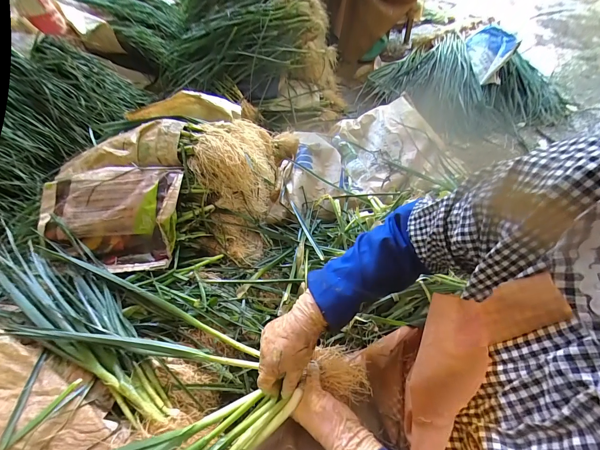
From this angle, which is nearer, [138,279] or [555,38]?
[138,279]

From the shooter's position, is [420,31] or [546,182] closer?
[546,182]

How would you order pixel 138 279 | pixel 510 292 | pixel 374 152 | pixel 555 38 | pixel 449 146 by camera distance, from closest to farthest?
pixel 510 292 → pixel 138 279 → pixel 374 152 → pixel 449 146 → pixel 555 38

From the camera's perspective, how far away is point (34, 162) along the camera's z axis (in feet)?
3.44

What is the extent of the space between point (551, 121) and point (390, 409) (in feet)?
5.54

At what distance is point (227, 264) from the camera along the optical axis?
2.447ft

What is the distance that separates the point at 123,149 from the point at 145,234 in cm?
29.8

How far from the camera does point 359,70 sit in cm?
161.5

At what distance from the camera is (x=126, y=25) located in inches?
51.62

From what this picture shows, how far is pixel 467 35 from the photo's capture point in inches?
69.21

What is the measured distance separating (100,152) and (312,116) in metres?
0.91

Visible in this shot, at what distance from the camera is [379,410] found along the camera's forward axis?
40.6cm

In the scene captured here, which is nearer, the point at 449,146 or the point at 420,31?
the point at 449,146

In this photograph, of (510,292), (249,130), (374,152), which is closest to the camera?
(510,292)

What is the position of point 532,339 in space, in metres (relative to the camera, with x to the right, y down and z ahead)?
(0.186, 0.092, 0.222)

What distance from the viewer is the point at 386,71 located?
1.62m

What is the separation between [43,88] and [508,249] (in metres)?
1.53

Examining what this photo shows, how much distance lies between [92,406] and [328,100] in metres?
1.42

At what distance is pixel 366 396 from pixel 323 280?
18.4 centimetres

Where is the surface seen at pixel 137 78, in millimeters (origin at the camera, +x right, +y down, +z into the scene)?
(-874, -785, 1493)

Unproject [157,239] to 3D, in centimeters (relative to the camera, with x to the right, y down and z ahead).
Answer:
(-35.1, 3.7, 68.5)

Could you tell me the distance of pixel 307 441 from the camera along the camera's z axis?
0.41 m

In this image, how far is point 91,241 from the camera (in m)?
0.70
